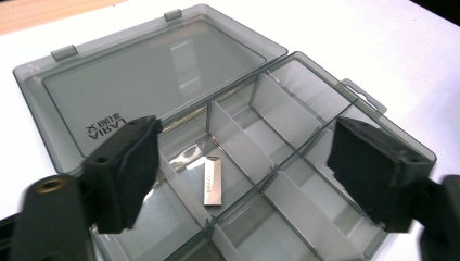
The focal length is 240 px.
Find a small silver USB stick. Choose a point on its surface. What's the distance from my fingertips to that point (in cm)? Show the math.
Where the fingertips would meet: at (251, 134), depth ≈ 11.2 cm
Small silver USB stick: at (214, 181), depth ≈ 17.2 cm
Forward = object depth − fingertip depth = 17.2 − 11.2 = 6.0 cm
Right of the fingertips ≈ -2.1 cm
Down from the fingertips ≈ 3.5 cm
Total distance = √(forward² + right² + down²) = √(6.0² + (-2.1)² + 3.5²) = 7.3 cm
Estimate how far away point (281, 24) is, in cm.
29.3
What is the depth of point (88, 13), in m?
0.26
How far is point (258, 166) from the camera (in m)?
0.16
